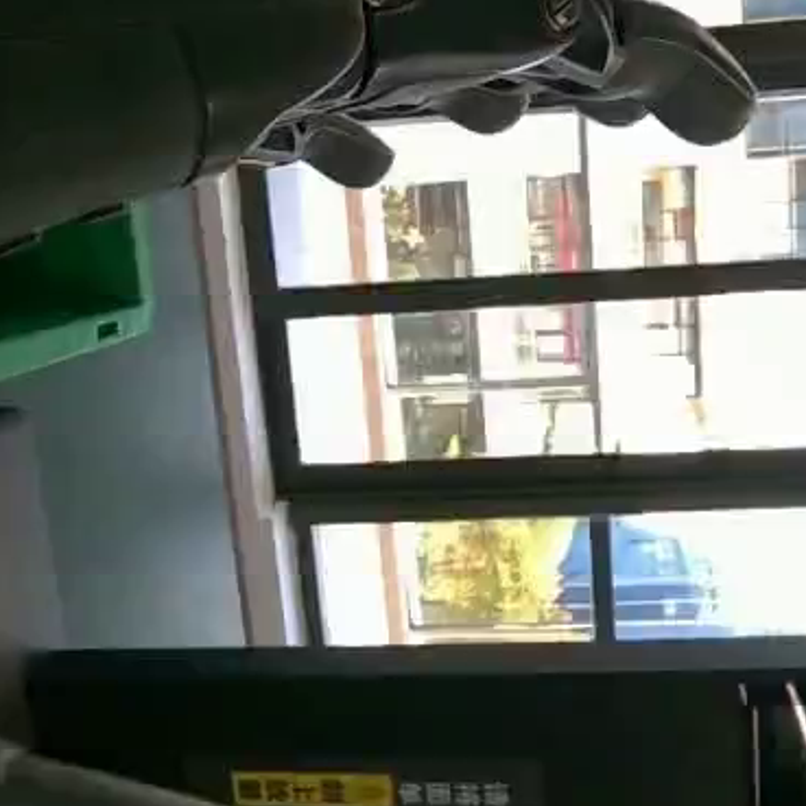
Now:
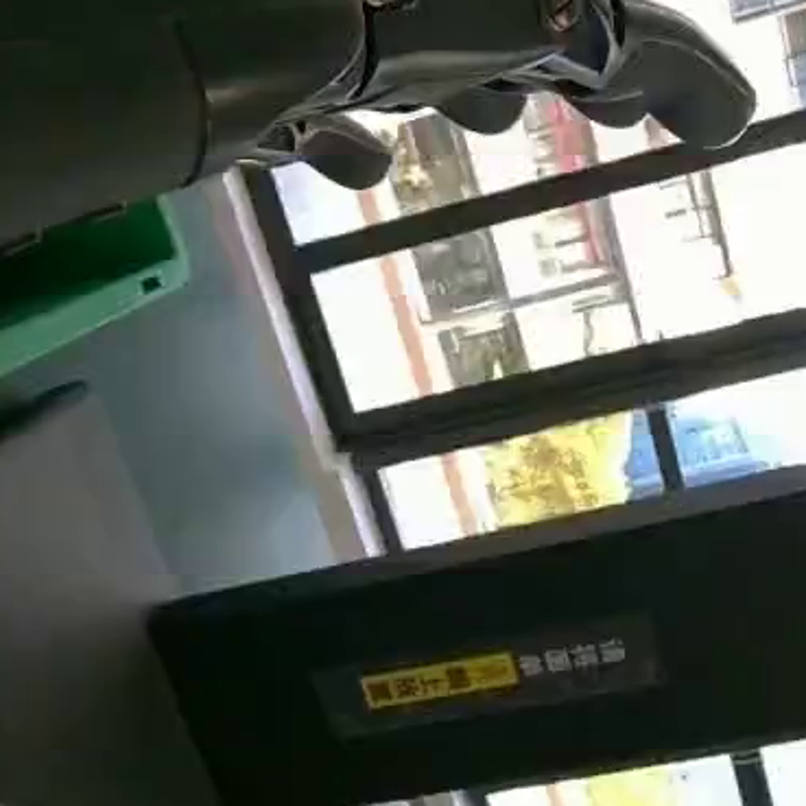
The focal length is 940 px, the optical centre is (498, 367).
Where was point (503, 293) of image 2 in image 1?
[475, 371]
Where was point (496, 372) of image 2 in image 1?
[452, 449]
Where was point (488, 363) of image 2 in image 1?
[445, 437]
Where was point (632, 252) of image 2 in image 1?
[607, 357]
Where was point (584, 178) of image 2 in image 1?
[576, 279]
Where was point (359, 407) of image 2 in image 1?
[307, 459]
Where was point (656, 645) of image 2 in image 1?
[542, 798]
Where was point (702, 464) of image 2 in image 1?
[637, 578]
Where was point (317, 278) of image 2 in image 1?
[293, 324]
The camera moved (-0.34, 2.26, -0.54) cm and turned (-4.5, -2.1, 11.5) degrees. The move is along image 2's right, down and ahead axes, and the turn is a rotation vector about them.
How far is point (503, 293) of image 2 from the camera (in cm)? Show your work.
In image 1: (475, 371)
Lens distortion: small
Without the rotation = (475, 371) rotated by (4.5, 2.1, -11.5) degrees = (503, 299)
Shift in y = 299 - 293 = 6 px, too small to triangulate
Estimated depth ≈ 213.8 cm
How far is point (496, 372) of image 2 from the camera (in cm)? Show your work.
In image 1: (452, 449)
Lens distortion: small
Without the rotation = (452, 449) rotated by (4.5, 2.1, -11.5) degrees = (496, 379)
Shift in y = 379 - 372 = 7 px, too small to triangulate
Estimated depth ≈ 218.8 cm
